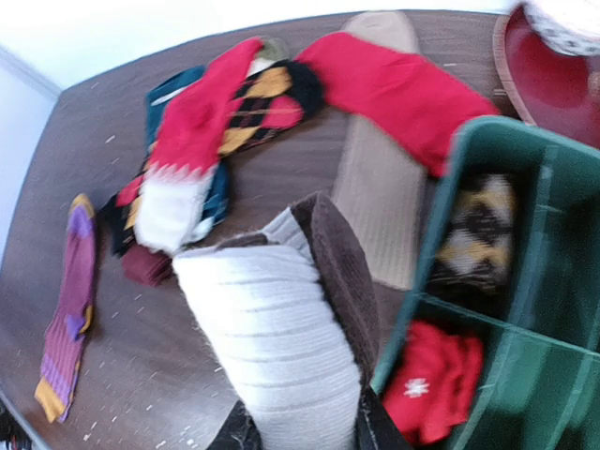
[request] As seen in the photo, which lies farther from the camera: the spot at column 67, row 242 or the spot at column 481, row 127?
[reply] spot at column 67, row 242
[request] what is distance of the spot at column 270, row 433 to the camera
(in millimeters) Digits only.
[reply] 61
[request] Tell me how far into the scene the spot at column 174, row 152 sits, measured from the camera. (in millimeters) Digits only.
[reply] 308
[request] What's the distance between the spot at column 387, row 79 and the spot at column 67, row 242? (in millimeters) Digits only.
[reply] 454
